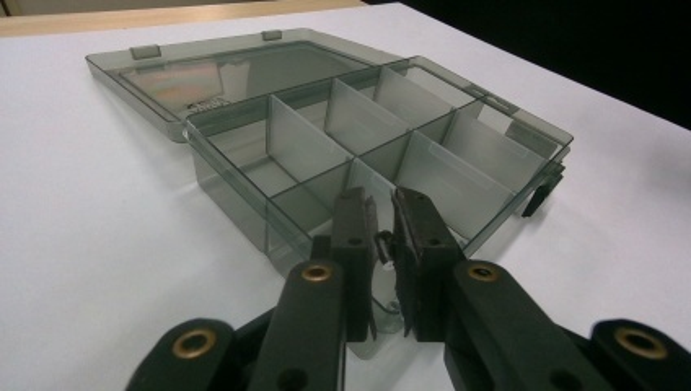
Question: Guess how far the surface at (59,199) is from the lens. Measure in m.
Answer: 0.163 metres

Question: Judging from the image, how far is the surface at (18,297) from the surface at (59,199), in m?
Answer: 0.051 metres

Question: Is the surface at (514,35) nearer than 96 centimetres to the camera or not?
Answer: yes

